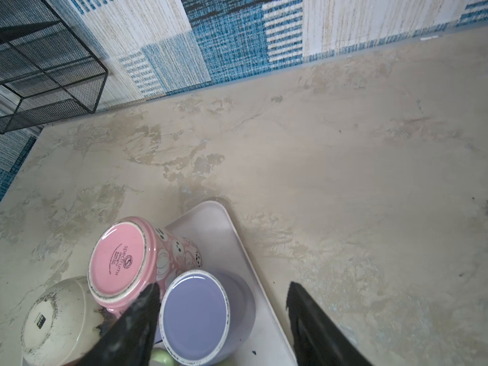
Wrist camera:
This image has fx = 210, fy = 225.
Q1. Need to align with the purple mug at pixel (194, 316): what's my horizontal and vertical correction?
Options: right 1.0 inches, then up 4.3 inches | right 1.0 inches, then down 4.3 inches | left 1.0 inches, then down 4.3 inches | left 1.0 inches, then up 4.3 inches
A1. left 1.0 inches, then down 4.3 inches

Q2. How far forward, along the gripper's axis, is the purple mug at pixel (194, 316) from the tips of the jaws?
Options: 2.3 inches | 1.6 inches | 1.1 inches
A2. 2.3 inches

